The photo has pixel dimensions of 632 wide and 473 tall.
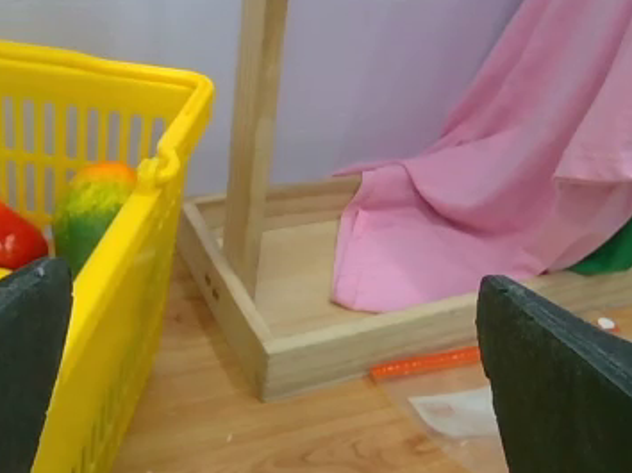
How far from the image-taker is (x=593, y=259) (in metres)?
0.658

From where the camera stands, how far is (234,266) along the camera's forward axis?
23.90 inches

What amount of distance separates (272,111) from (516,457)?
16.75 inches

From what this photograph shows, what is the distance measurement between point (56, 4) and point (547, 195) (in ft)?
1.610

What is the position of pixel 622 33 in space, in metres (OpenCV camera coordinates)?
(0.251, -0.168, 0.577)

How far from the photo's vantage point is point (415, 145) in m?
0.873

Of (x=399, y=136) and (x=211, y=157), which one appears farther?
(x=399, y=136)

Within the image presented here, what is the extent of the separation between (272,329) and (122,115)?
240 millimetres

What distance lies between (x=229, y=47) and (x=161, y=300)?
303 millimetres

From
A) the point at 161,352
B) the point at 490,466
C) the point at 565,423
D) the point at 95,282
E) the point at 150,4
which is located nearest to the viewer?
the point at 565,423

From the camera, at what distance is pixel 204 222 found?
0.707 metres

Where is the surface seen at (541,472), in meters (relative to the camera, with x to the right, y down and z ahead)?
(0.036, 0.038, 0.116)

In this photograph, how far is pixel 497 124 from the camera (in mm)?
808

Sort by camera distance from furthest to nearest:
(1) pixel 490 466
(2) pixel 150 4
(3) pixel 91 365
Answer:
1. (2) pixel 150 4
2. (1) pixel 490 466
3. (3) pixel 91 365

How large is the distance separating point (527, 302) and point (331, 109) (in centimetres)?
68.2

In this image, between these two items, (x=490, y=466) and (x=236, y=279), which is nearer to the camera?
(x=490, y=466)

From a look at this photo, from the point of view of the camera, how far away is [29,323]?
0.124m

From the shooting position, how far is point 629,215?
0.611 meters

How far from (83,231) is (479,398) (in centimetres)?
34.9

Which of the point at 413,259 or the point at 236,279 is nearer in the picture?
the point at 236,279

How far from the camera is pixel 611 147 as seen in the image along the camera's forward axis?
0.517m

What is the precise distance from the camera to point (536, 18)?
2.502 ft

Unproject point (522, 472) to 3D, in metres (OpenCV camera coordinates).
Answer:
(0.036, 0.041, 0.126)
